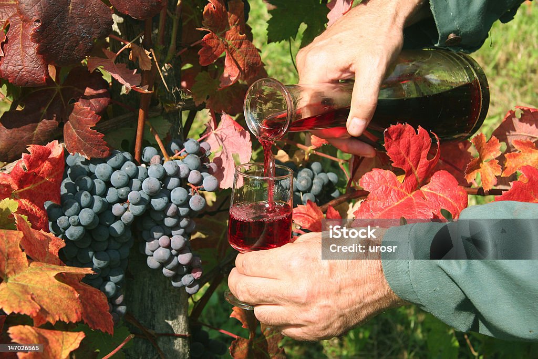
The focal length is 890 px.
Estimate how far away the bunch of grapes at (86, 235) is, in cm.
81.8
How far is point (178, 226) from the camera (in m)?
0.85
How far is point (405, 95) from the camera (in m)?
0.91
